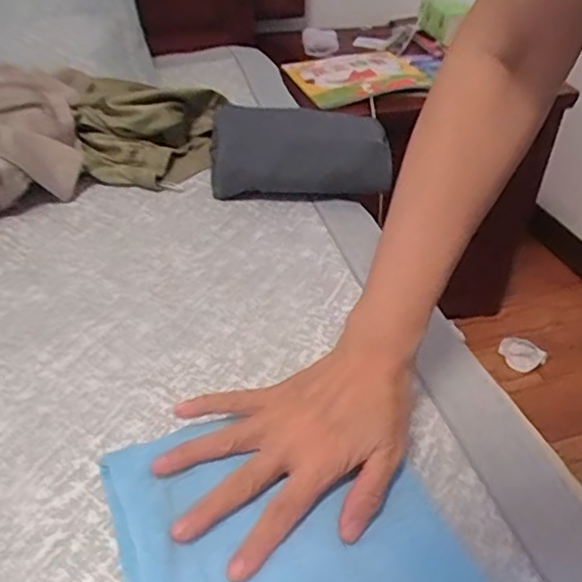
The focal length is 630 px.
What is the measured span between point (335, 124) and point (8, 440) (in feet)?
1.783

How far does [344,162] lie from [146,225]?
23.7cm

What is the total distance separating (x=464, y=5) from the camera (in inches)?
47.63

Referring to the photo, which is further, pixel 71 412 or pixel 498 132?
pixel 71 412

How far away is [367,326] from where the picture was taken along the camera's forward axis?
1.383 feet

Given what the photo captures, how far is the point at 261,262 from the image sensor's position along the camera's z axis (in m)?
0.643

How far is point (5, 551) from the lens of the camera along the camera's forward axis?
394 millimetres

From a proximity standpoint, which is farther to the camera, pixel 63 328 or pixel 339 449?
pixel 63 328

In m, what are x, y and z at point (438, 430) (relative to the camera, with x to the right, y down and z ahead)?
(0.113, 0.107, 0.479)

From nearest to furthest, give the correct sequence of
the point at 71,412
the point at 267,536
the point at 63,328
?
1. the point at 267,536
2. the point at 71,412
3. the point at 63,328

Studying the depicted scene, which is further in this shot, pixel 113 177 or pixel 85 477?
pixel 113 177

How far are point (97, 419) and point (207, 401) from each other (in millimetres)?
105

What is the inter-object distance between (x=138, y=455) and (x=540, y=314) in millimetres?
1184

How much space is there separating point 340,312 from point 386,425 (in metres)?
0.194

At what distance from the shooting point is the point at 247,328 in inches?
22.20

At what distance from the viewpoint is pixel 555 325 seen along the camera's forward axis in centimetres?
138.3

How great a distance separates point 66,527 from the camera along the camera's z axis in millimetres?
410

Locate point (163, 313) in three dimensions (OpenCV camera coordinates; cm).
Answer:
(-11.5, 2.1, 56.6)

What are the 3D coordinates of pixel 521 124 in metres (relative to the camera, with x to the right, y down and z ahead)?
(0.144, -0.104, 0.391)

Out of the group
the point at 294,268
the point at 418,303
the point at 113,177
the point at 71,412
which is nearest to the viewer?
the point at 418,303

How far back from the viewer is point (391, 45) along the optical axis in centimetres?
116.1

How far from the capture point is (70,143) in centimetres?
75.9

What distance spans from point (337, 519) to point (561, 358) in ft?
3.529
